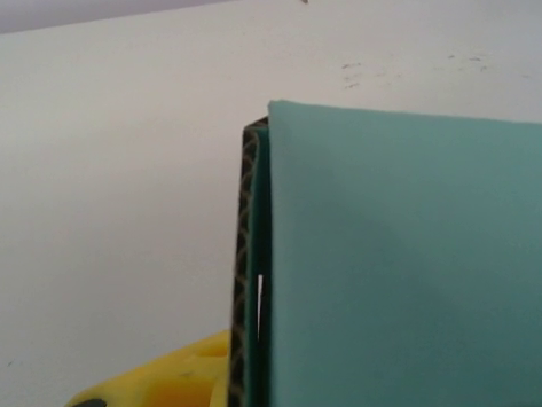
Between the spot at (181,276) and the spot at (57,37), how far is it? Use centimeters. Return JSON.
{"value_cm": 25.3}
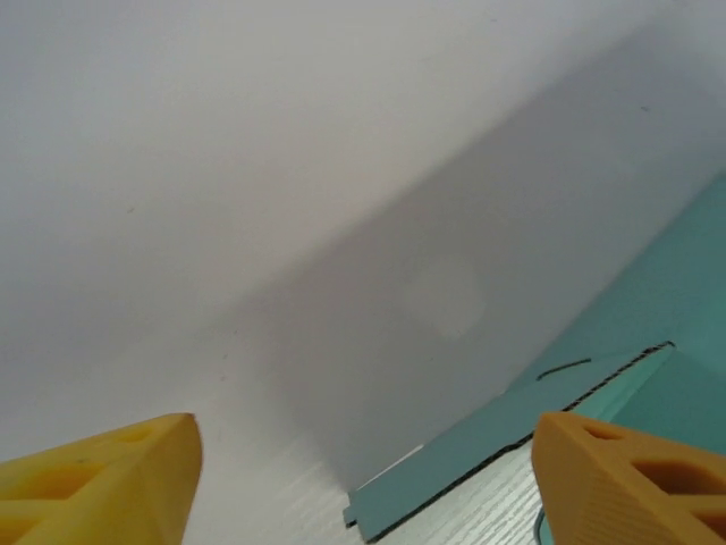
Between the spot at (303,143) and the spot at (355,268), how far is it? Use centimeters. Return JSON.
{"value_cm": 6.3}
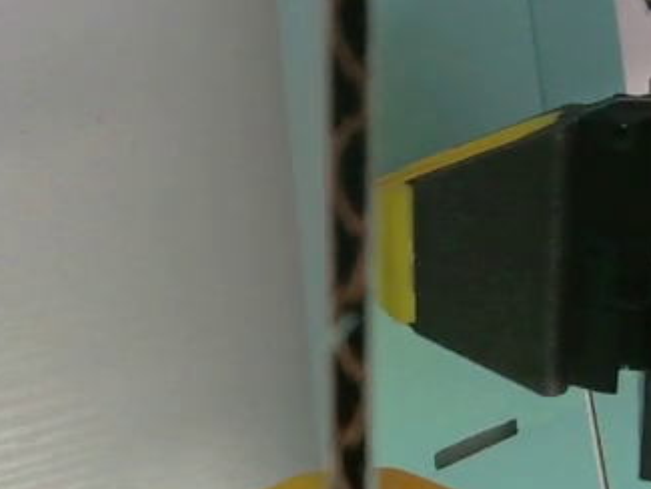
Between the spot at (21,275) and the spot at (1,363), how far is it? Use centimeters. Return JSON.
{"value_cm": 2.2}
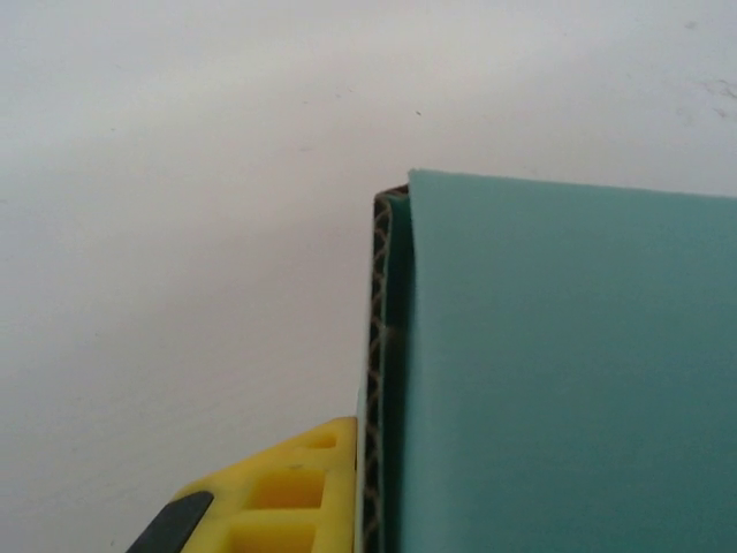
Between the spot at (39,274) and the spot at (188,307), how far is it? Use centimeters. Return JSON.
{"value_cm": 5.2}
